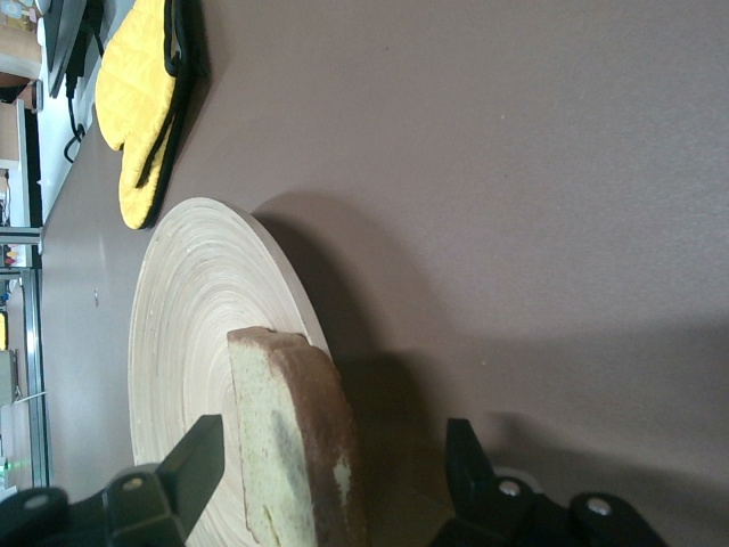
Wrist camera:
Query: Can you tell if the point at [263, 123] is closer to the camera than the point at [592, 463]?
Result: no
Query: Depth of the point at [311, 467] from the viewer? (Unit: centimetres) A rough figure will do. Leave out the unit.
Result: 14
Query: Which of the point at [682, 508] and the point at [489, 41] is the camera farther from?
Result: point at [489, 41]
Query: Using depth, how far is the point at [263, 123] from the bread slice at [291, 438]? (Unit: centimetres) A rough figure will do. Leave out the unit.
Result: 22
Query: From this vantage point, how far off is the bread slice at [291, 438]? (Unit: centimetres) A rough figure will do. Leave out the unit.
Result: 15
